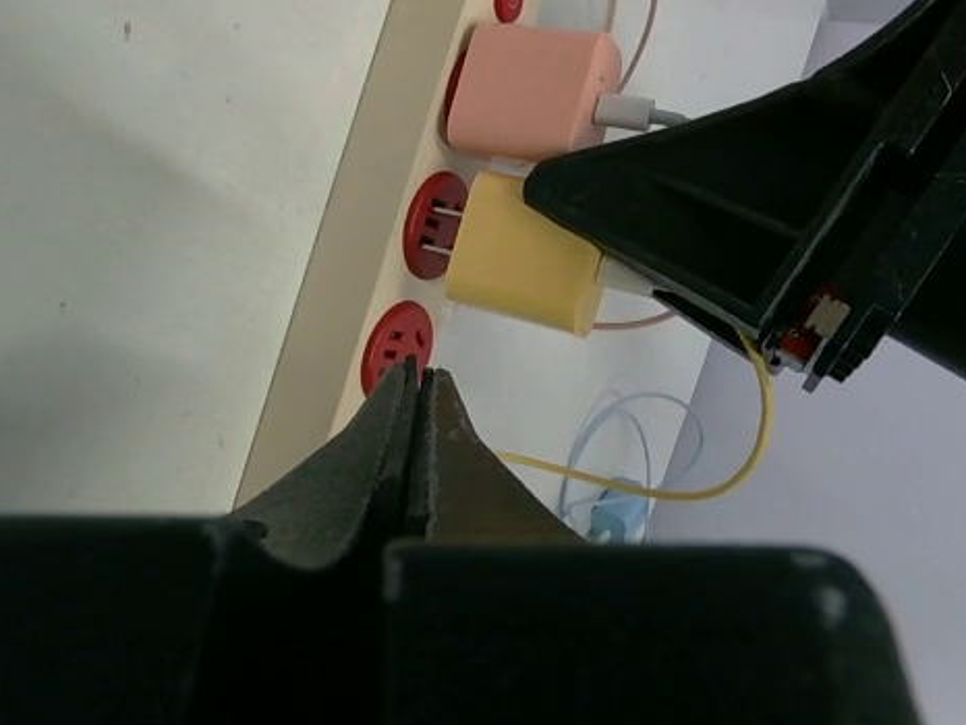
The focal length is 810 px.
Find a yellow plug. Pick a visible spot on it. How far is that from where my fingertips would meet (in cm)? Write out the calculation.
Where the fingertips would meet: pixel (422, 383), depth: about 14.9 cm
Yellow plug: pixel (515, 266), depth: about 23.3 cm
Forward = object depth - fingertip depth = 23.3 - 14.9 = 8.4 cm
Right of the fingertips: about 2.3 cm
Down from the fingertips: about -2.4 cm
Straight-line distance = sqrt(forward^2 + right^2 + down^2) = sqrt(8.4^2 + 2.3^2 + (-2.4)^2) = 9.0 cm
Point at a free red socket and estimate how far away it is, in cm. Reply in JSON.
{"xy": [405, 332], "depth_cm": 26.5}
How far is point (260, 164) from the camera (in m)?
0.238
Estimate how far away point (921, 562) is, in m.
0.729
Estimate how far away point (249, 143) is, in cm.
23.3
